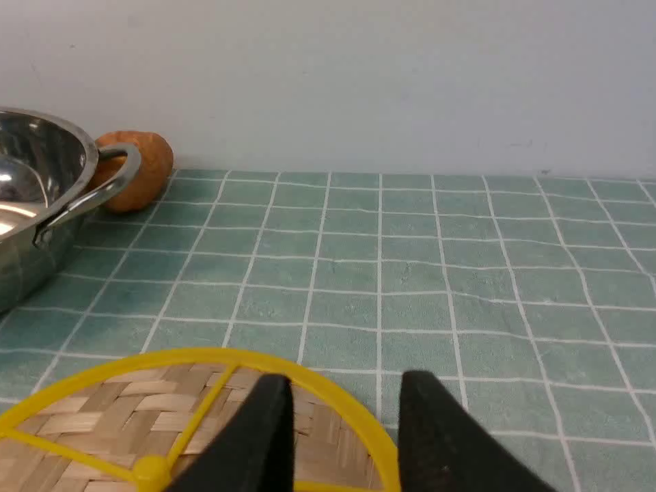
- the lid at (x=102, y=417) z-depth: 0.303 m.
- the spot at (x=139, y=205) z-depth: 0.509 m.
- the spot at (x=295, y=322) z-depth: 0.395 m.
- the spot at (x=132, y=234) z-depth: 0.489 m.
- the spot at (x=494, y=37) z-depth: 0.508 m.
